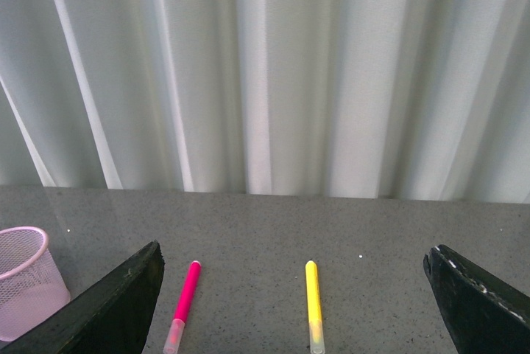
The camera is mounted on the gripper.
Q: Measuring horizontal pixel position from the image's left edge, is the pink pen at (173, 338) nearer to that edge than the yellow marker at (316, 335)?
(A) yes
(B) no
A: A
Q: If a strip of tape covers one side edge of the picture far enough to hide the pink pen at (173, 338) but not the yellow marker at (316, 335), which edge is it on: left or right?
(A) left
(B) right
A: A
